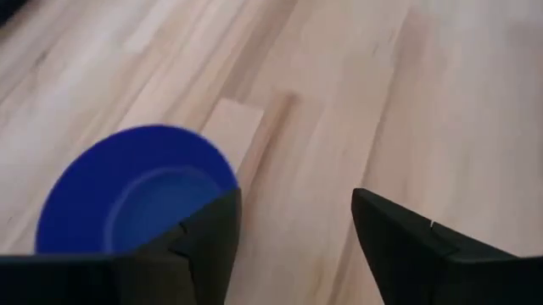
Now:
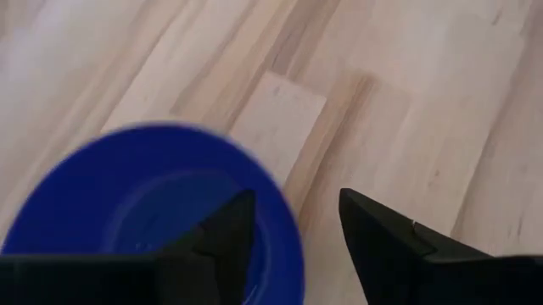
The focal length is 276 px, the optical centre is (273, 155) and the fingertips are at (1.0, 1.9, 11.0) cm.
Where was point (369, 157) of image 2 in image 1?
[296, 148]
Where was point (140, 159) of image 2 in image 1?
[135, 153]
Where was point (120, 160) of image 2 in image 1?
[121, 153]
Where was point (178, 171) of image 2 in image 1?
[162, 165]
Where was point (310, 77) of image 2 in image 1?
[252, 98]
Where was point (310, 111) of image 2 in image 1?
[253, 121]
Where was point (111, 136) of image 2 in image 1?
[117, 136]
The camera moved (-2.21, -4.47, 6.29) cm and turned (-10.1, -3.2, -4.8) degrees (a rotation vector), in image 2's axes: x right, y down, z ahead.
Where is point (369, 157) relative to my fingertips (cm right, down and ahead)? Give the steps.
In image 1: (296, 148)
Lens distortion: small
With the camera's turn undone = (296, 148) rotated by (10.1, 3.2, 4.8) degrees = (315, 101)
Shift in y = 101 - 157 = -56 px
Pixels from centre = 101 - 155 = -54 px
Depth = (focal length · move down - pixels from centre · move ahead) / shift = (276 · (-4.47) - (-54) · 6.29) / (-56) = (-1233.72 - (-339.66)) / (-56) = -894.06 / (-56) = 16.0 cm
Right of the camera = (x - centre x) · depth / focal length = (369 - 273) · 16.0 / 276 = 5.6 cm
Down from the camera = (y - centre y) · depth / focal length = (157 - 155) · 16.0 / 276 = 0.1 cm
From the fingertips = (right, down, depth) - fingertips = (5.6, 0.1, 16.0) - (1.0, 1.9, 11.0) = (4.6, -1.8, 5.0) cm
If I closed now, would that point be between the fingertips? no
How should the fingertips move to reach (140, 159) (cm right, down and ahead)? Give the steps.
In image 1: (135, 153)
Lens distortion: small
With the camera's turn undone = (135, 153) rotated by (10.1, 3.2, 4.8) degrees = (154, 94)
Shift in y = 94 - 159 = -65 px
Pixels from centre = 94 - 155 = -61 px
Depth = (focal length · move down - pixels from centre · move ahead) / shift = (276 · (-4.47) - (-61) · 6.29) / (-65) = (-1233.72 - (-383.69)) / (-65) = -850.03 / (-65) = 13.1 cm
Right of the camera = (x - centre x) · depth / focal length = (140 - 273) · 13.1 / 276 = -6.3 cm
Down from the camera = (y - centre y) · depth / focal length = (159 - 155) · 13.1 / 276 = 0.2 cm
From the fingertips = (right, down, depth) - fingertips = (-6.3, 0.2, 13.1) - (1.0, 1.9, 11.0) = (-7.3, -1.7, 2.1) cm
If I closed now, would that point be between the fingertips? no
